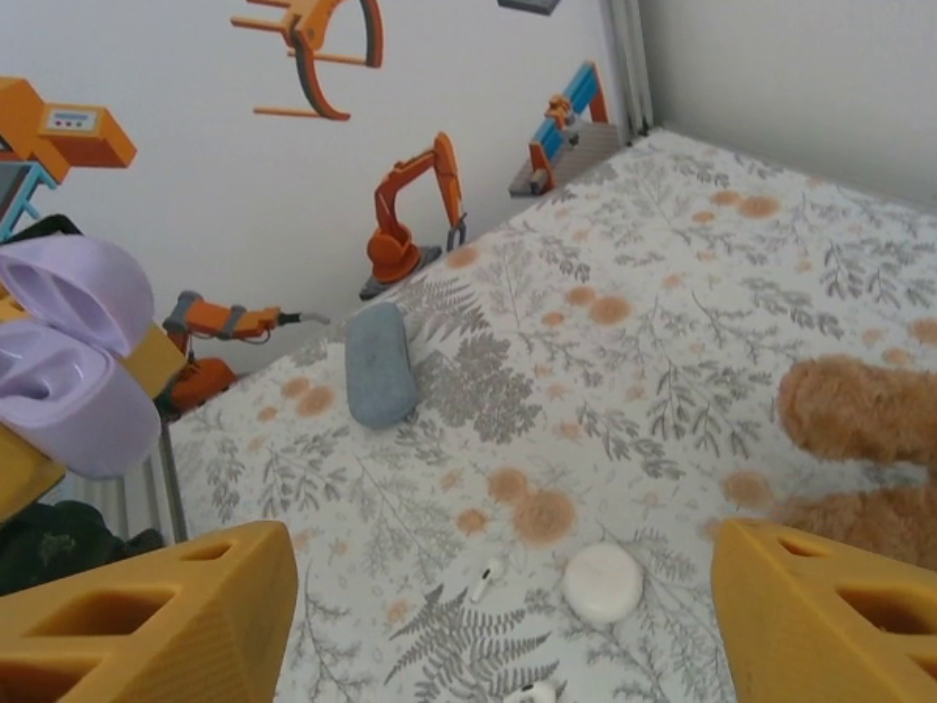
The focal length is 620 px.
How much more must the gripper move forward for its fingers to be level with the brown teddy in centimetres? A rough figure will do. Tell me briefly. Roughly 21 cm ahead of the tips.
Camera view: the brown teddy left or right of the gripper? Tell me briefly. For the brown teddy, it's right.
